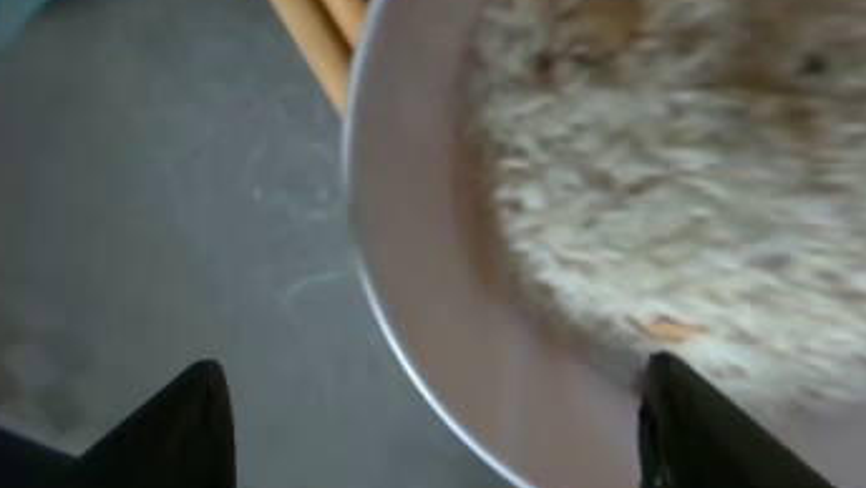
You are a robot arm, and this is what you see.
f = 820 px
From the wrist camera view, how far is the white bowl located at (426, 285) from the fingertips?
Answer:
5.7 cm.
Moving forward 10 cm along where it's aimed, does the hand stay short of the rice scraps? Return a boolean.
Answer:
False
by how far is the rice scraps above or below the gripper axis in the wrist cam image
Answer:
0.8 cm up.
